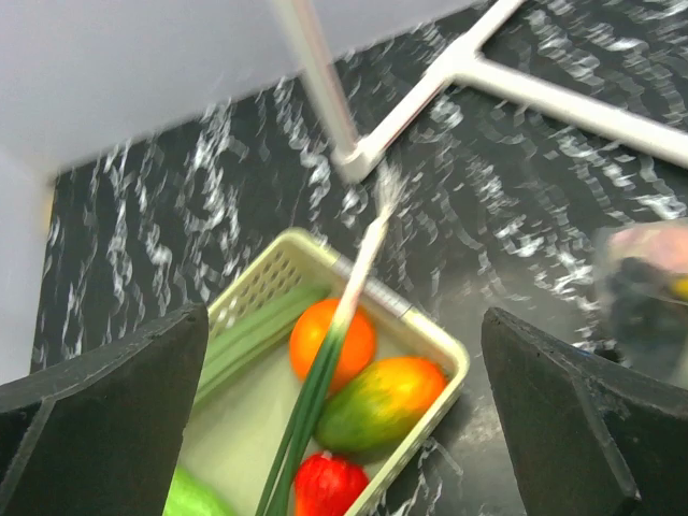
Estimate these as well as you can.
I wonder if pixel 639,284 is further away from the camera than pixel 426,342.
Options: No | Yes
Answer:
No
I wonder if pixel 636,329 is further away from the camera than pixel 94,484.
Options: No | Yes
Answer:
Yes
I wonder if pixel 377,32 is further away from the camera than pixel 681,206.
Options: No | Yes
Answer:
Yes
From where this photo was taken, how far away is pixel 16,63?
Options: 0.58 m | 0.95 m | 1.56 m
Answer:
0.58 m
How far is pixel 94,484 to pixel 426,342?
Options: 0.30 m | 0.18 m
Answer:
0.30 m
